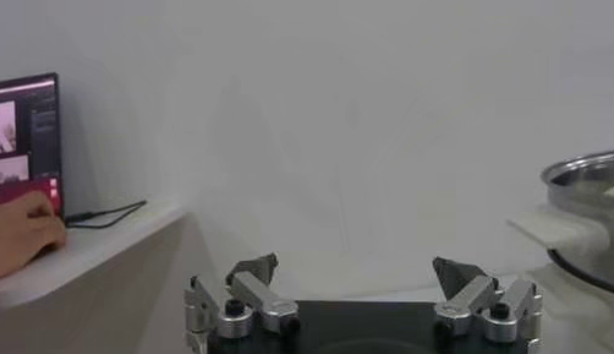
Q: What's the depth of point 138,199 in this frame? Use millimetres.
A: 722 mm.
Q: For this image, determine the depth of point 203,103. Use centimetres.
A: 68.5 cm.
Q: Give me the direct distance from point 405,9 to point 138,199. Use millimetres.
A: 550 mm.
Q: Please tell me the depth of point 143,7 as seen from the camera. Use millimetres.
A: 679 mm.
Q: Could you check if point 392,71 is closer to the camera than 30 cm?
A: No.
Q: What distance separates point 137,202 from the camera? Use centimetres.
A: 71.7 cm.
